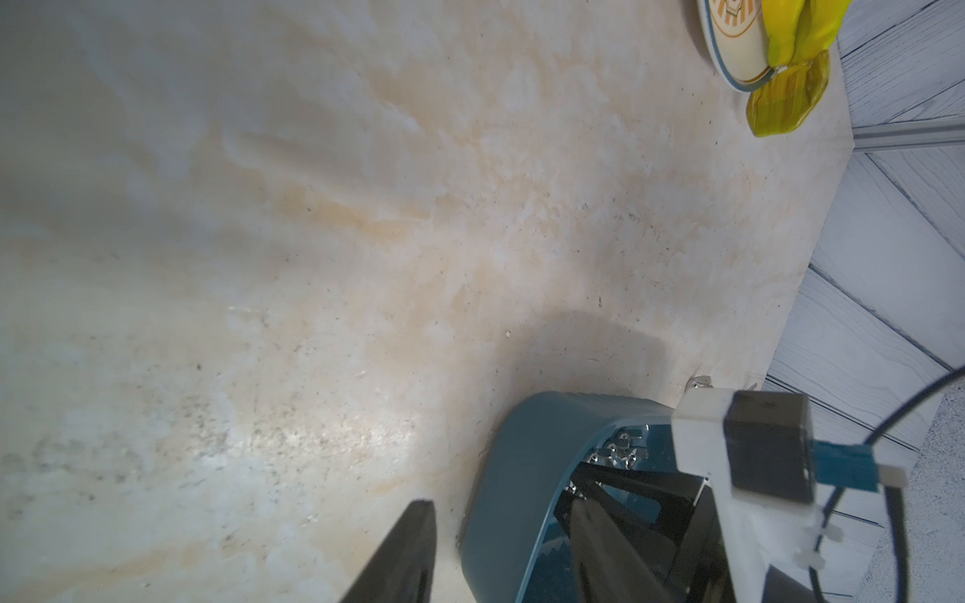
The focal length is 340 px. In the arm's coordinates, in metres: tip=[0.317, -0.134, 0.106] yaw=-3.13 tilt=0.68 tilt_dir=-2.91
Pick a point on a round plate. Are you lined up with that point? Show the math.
Round plate: pixel (732, 21)
Spot straight below the gripper: (373, 374)
Gap right in the picture ~ 0.281 m
Gap up in the picture ~ 0.189 m
Picture right, in the arm's axes = (cos(yaw), sin(yaw)) = (cos(-3.13), sin(-3.13)) = (-1.000, -0.012)
Picture up, in the arm's axes = (-sin(yaw), cos(yaw)) = (0.012, -1.000)
Move = gap right * picture right + gap up * picture up = 0.281 * (-1.000, -0.012) + 0.189 * (0.012, -1.000) = (-0.279, -0.192) m
New position = tip + move = (0.317, -0.134) + (-0.279, -0.192) = (0.038, -0.326) m
Distance to move = sqrt((-0.279)**2 + (-0.192)**2) = 0.339 m
Lined up (within 0.02 m)? 0.339 >= 0.02, so no
